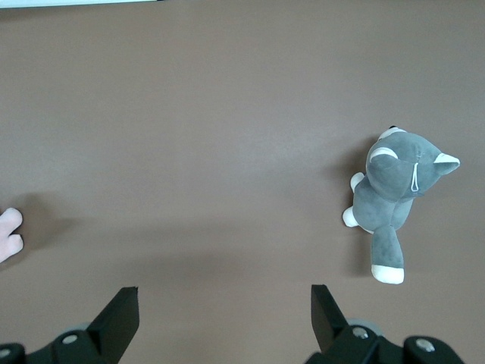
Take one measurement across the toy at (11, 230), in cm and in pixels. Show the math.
Actual size ≈ 9.5 cm
Edge pixels: (11, 208), (11, 255)
Size in pixels = 255 − 208 = 47 px
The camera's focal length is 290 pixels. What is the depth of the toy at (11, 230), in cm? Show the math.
Depth = focal length × actual size / size in pixels = 290 × 9.5 / 47 = 58.6 cm
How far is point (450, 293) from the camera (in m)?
0.61
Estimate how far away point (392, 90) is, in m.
0.60
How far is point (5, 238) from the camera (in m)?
0.58
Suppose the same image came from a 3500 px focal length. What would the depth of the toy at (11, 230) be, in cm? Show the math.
Depth = focal length × actual size / size in pixels = 3500 × 9.5 / 47 = 707.4 cm
